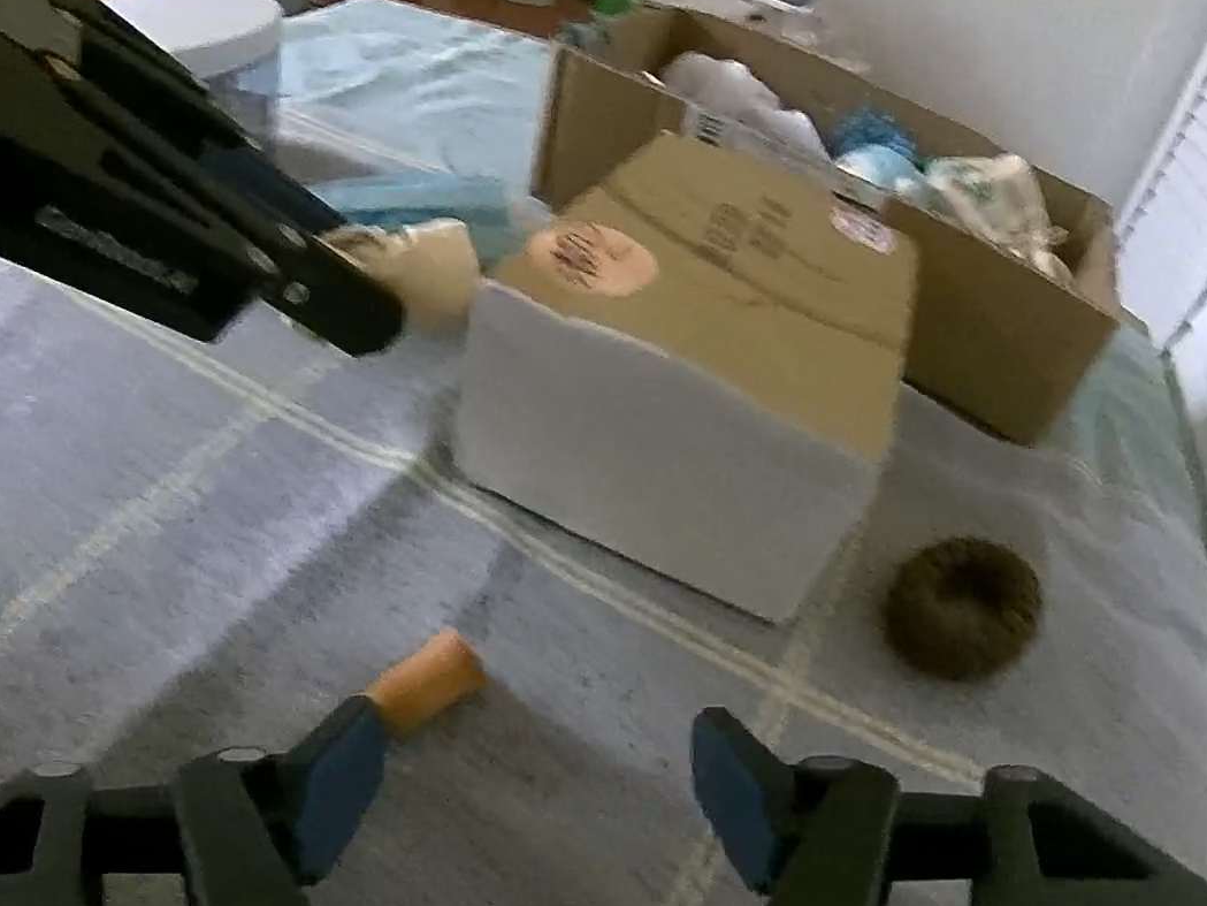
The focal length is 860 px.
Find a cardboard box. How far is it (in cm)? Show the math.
Pixel: (686, 363)
Edge pixels: (496, 268), (887, 445)
Size in the image = sqrt((887 - 496)**2 + (445 - 268)**2) = 429 px
Actual size ~ 9.3 cm
Distance = focal length * actual size / size in the image = 860 * 9.3 / 429 = 18.6 cm
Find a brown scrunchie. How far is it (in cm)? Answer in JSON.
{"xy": [961, 617], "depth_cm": 20.5}
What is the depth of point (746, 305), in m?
0.191
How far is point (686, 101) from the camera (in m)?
0.271
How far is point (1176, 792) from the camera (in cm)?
19.0
